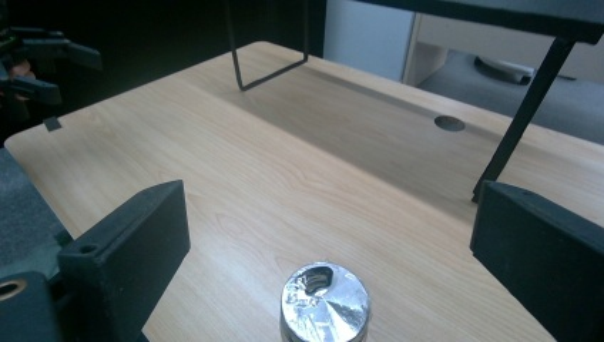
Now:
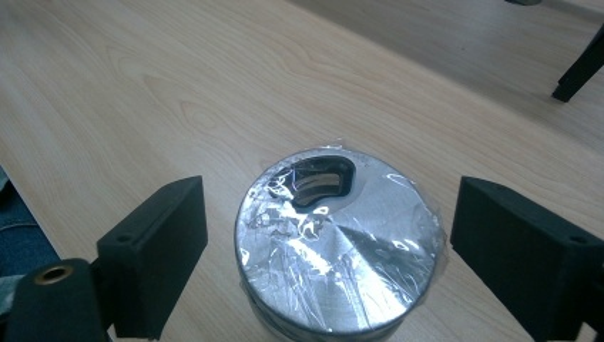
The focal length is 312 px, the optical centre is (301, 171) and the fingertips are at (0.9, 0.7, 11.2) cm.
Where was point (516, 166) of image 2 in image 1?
[450, 252]
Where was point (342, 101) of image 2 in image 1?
[329, 210]
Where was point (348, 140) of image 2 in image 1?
[334, 239]
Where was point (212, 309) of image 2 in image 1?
out of view
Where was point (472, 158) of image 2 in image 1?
[418, 249]
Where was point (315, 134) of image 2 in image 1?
[311, 236]
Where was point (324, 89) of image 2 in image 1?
[315, 201]
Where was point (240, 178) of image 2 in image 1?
[262, 270]
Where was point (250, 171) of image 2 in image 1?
[268, 265]
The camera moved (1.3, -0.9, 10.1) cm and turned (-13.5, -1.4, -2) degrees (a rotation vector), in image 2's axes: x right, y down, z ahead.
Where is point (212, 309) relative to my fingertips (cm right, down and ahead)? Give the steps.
Match in image 1: out of view, so can't triangulate
Depth by eye ≈ 21.7 cm
Right of the camera = (x - centre x) × depth / focal length = (212 - 301) × 21.7 / 312 = -6.2 cm
Down from the camera = (y - centre y) × depth / focal length = (309 - 171) × 21.7 / 312 = 9.6 cm
From the fingertips = (right, down, depth) - fingertips = (-6.2, 9.6, 21.7) - (0.9, 0.7, 11.2) = (-7.1, 8.9, 10.5) cm
Between the fingers? no
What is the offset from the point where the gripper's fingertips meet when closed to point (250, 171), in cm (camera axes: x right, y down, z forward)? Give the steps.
Match in image 1: (268, 265)
Lens distortion: too large to triangulate
Depth by eye ≈ 27.7 cm
Right of the camera = (x - centre x) × depth / focal length = (250 - 301) × 27.7 / 312 = -4.5 cm
Down from the camera = (y - centre y) × depth / focal length = (171 - 171) × 27.7 / 312 = 0.0 cm
From the fingertips = (right, down, depth) - fingertips = (-4.5, 0.0, 27.7) - (0.9, 0.7, 11.2) = (-5.4, -0.7, 16.5) cm
Between the fingers? no
